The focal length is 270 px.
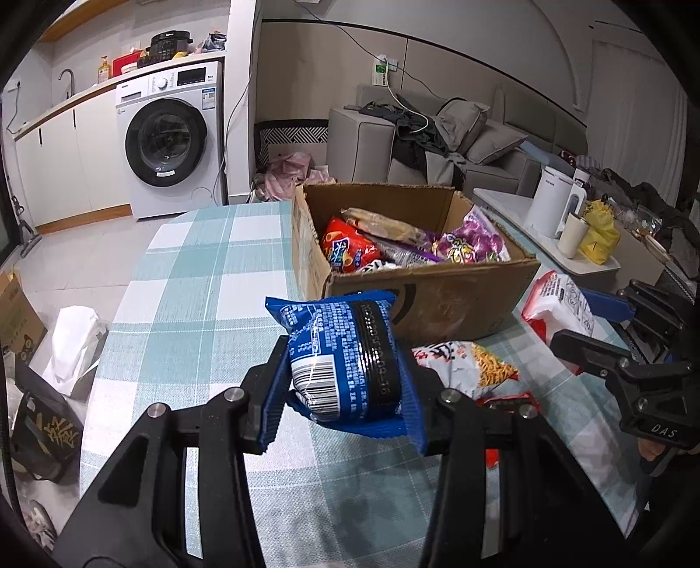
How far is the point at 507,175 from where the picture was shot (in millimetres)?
1470

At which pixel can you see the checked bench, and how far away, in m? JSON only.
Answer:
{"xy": [206, 280], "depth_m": 0.290}

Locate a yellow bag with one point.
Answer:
(602, 234)

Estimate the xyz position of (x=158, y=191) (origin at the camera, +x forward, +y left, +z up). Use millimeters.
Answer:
(1177, 1012, 455)

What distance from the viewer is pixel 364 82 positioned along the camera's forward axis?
154.7 centimetres

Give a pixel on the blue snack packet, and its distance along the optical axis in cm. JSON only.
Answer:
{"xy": [346, 358], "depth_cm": 10.3}

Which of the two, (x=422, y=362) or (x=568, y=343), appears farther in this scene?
(x=422, y=362)

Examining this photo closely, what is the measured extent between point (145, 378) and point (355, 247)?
23.2 centimetres

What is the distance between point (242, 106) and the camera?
109.4 centimetres

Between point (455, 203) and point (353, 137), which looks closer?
point (455, 203)

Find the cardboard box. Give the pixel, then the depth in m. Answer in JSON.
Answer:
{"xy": [438, 302], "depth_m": 0.190}

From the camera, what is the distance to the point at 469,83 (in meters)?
1.620

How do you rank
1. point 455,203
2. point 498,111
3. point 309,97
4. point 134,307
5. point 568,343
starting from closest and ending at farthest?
point 568,343 < point 134,307 < point 455,203 < point 309,97 < point 498,111

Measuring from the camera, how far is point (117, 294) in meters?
0.813

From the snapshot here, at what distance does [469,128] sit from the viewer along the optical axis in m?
1.371

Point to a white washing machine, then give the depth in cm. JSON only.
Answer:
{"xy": [169, 140], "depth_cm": 109.3}

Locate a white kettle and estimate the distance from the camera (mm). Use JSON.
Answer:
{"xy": [554, 203], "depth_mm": 673}

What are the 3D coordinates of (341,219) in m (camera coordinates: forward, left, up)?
(0.295, 0.002, 0.060)

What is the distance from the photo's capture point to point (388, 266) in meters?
0.213

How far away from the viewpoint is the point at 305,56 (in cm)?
135.7

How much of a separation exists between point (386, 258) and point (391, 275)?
3.89 inches

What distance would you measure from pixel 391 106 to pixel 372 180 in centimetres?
47.6

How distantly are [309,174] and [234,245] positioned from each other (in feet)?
5.066
